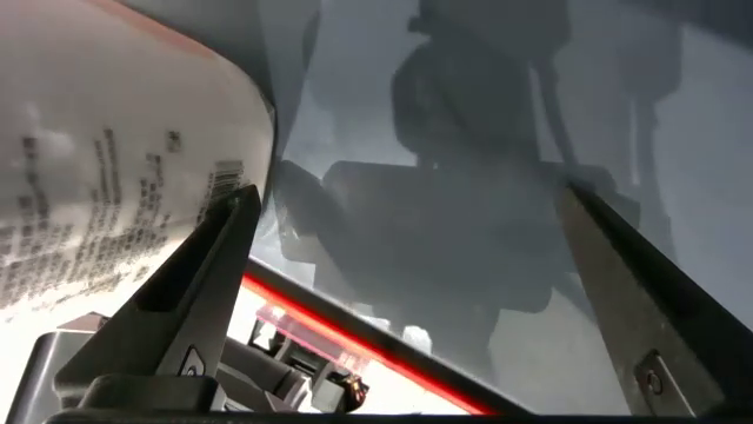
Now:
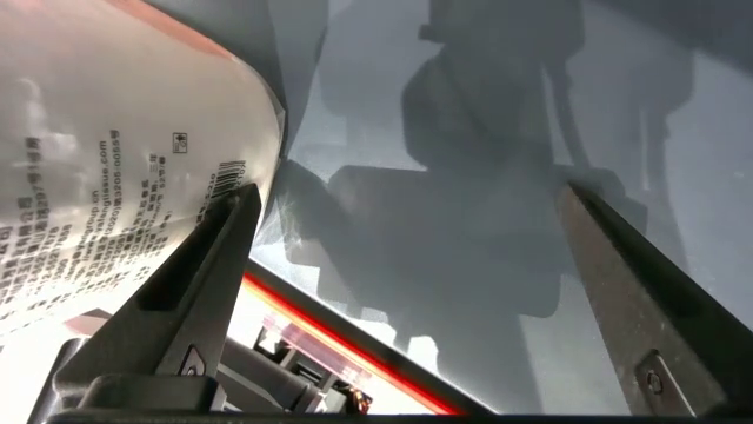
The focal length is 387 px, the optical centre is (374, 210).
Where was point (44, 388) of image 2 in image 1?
[25, 379]
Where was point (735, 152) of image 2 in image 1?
[611, 77]
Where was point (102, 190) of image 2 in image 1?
moved
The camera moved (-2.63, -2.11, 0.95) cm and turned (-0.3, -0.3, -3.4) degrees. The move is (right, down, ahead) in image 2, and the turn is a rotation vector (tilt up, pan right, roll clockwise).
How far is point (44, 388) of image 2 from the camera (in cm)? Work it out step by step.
Match in image 1: (25, 379)
Lens distortion: small
Without the rotation = (25, 379) rotated by (0.3, 0.3, 3.4) degrees = (20, 355)
Shift in y = 355 - 388 = -33 px
Pixels from centre = 355 - 210 = 145 px
Depth = (focal length * move down - pixels from centre * move ahead) / shift = (387 * (-2.11) - 145 * 0.95) / (-33) = (-816.57 - 137.75) / (-33) = -954.32 / (-33) = 28.9 cm
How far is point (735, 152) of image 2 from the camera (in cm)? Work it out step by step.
Match in image 1: (611, 77)
Lens distortion: small
Without the rotation = (611, 77) rotated by (0.3, 0.3, 3.4) degrees = (622, 89)
Shift in x = 622 - 735 = -113 px
Pixels from centre = 622 - 374 = 248 px
Depth = (focal length * move right - pixels from centre * move ahead) / shift = (387 * (-2.63) - 248 * 0.95) / (-113) = (-1017.81 - 235.6) / (-113) = -1253.41 / (-113) = 11.1 cm
